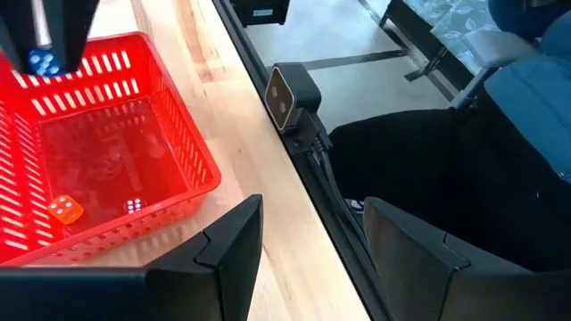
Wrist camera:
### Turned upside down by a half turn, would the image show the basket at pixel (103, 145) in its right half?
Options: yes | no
yes

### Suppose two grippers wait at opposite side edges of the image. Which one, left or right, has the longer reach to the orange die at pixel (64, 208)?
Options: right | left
right

